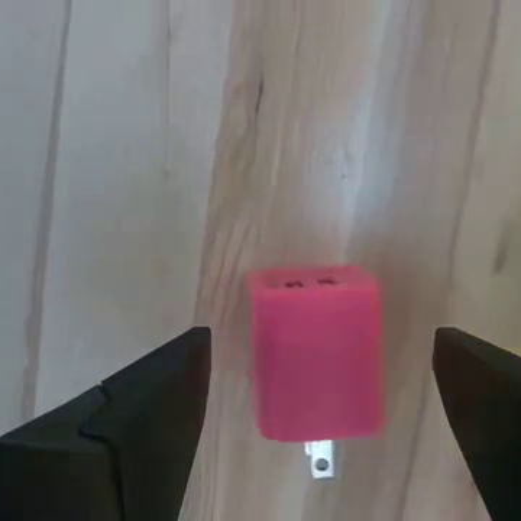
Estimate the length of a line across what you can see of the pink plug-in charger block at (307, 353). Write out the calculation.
Real span ≈ 3.2 cm
Edges: (254, 356), (381, 351)
Span in the image = √((381 - 254)² + (356 - 351)²) = 127 px
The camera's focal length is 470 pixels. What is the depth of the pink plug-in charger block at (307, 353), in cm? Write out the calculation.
Distance = focal length × real span / span in the image = 470 × 3.2 / 127 = 11.8 cm
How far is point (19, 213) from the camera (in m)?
0.13
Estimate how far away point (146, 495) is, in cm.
7.0
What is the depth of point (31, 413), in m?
0.14
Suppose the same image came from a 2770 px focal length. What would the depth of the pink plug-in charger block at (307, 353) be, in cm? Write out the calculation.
Distance = focal length × real span / span in the image = 2770 × 3.2 / 127 = 69.8 cm
